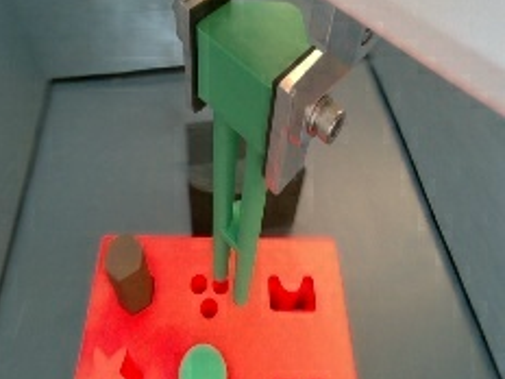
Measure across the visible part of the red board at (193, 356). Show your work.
Physical span ≈ 22.6 cm
Opposite edges: (81, 356), (351, 356)
Span in the image = 351 − 81 = 270 px
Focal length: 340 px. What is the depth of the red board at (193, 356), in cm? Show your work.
Depth = focal length × physical span / span in the image = 340 × 22.6 / 270 = 28.5 cm
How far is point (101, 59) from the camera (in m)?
0.507
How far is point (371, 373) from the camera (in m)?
0.324
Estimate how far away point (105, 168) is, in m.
0.439
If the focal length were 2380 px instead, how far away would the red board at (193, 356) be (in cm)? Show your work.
Depth = focal length × physical span / span in the image = 2380 × 22.6 / 270 = 199.2 cm
